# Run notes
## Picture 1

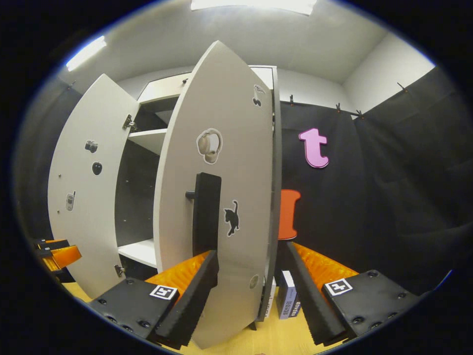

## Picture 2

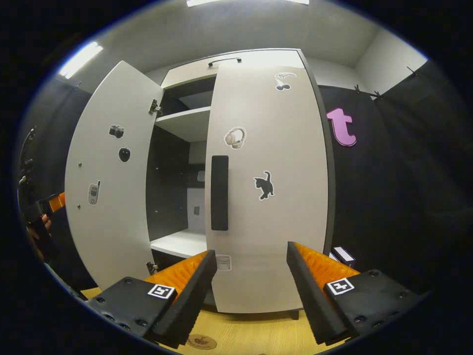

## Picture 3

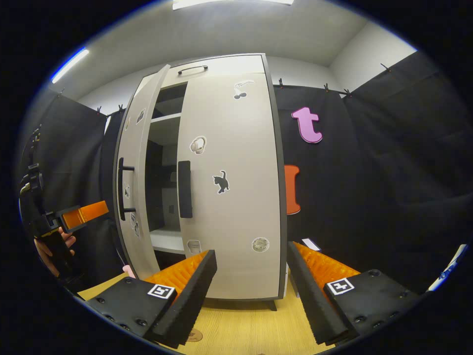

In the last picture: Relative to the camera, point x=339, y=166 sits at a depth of 76.6 centimeters.
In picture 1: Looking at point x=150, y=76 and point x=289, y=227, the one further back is point x=150, y=76.
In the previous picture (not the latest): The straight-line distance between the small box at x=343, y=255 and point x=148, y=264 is 67.8 centimeters.
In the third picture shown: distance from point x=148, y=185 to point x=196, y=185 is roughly 44.4 centimeters
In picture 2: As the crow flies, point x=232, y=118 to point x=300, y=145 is 15.9 centimeters.
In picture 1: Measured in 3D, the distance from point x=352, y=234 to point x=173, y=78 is 120.7 centimeters.
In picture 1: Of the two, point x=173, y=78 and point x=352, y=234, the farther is point x=352, y=234.
